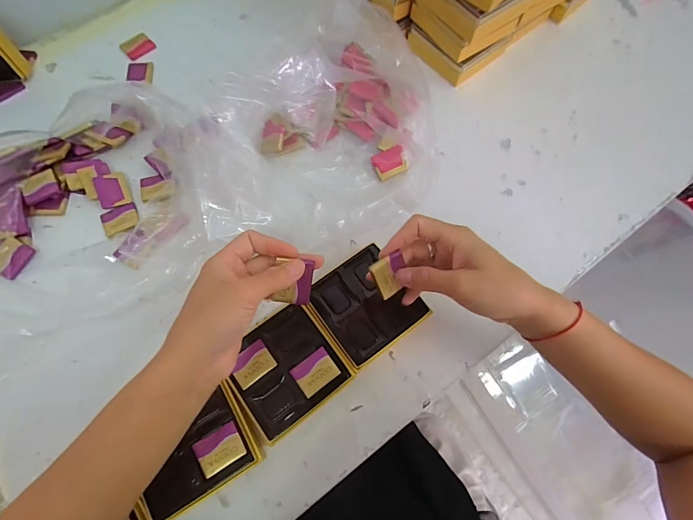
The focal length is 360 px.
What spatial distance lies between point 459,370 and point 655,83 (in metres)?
0.51

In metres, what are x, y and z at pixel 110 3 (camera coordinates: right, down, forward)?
(-0.359, -0.390, 0.550)

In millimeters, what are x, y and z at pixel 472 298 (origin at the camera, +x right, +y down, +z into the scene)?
(98, 30, 281)

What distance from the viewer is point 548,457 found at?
2.370 feet

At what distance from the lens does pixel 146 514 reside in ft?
0.97

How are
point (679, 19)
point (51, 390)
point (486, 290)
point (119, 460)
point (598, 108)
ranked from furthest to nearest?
point (679, 19) → point (598, 108) → point (51, 390) → point (486, 290) → point (119, 460)

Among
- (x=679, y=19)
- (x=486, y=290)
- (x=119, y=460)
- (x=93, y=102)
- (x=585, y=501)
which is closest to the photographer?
(x=119, y=460)

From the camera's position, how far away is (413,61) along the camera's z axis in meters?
0.48

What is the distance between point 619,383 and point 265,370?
309 mm

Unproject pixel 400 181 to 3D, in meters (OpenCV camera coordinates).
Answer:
(0.064, -0.093, 0.429)

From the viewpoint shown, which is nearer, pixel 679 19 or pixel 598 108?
pixel 598 108

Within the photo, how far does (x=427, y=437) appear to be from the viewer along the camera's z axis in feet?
1.69

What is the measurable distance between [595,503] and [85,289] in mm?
903

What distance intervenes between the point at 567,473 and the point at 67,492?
817 mm

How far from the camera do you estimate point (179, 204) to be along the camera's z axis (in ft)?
1.37

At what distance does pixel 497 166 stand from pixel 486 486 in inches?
25.37

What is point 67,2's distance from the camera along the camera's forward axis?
1.717 feet

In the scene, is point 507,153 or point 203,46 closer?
point 507,153

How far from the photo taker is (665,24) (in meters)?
0.56

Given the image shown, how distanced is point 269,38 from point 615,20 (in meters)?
0.52

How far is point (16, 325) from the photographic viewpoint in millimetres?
362

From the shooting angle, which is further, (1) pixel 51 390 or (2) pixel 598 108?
(2) pixel 598 108

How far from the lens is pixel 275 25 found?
530mm
